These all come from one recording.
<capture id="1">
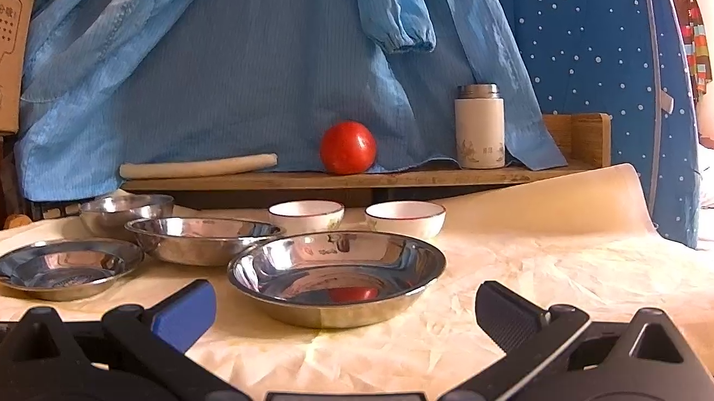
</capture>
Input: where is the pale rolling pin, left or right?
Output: left
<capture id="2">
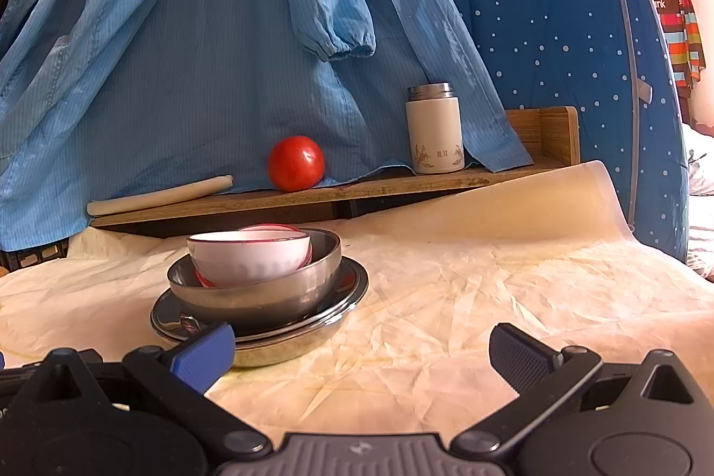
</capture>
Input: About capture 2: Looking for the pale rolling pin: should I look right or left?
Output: left
